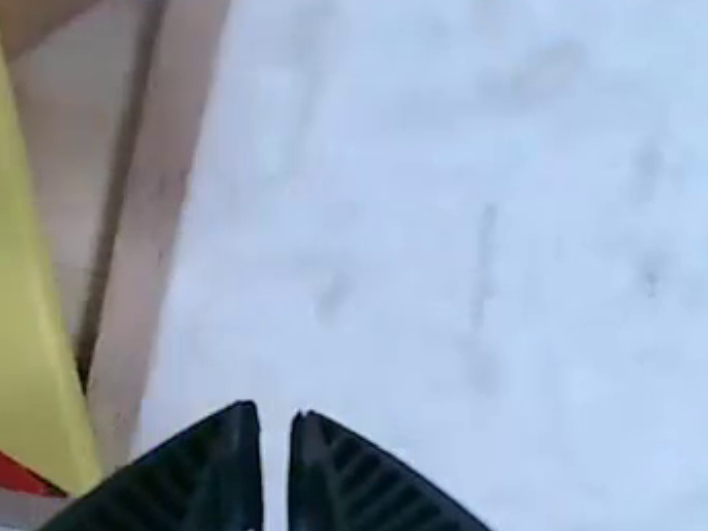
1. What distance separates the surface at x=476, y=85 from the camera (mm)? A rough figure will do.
About 158 mm.
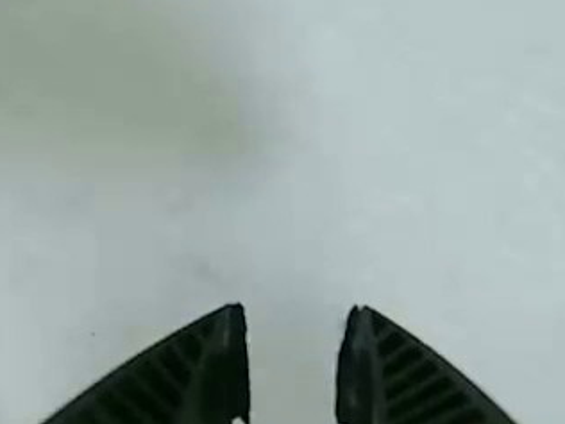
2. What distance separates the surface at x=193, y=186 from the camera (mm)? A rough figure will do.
About 175 mm.
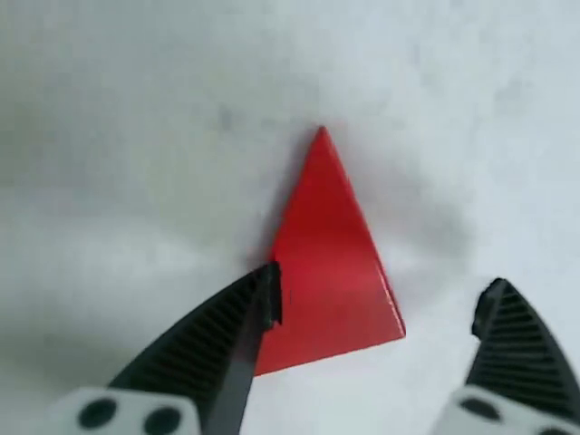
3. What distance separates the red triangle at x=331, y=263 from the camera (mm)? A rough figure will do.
About 121 mm.
